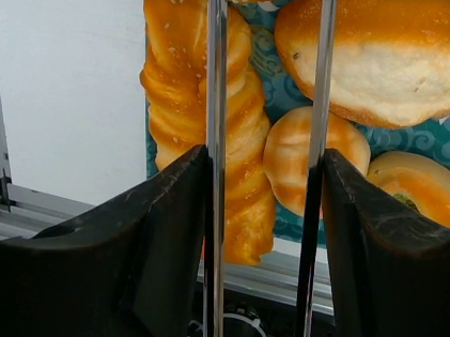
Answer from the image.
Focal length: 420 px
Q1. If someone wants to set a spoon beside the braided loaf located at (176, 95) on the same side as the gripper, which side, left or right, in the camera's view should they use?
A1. Right.

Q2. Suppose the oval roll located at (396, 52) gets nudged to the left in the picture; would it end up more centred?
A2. Yes.

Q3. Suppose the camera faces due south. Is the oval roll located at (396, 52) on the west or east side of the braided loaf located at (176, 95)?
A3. West.

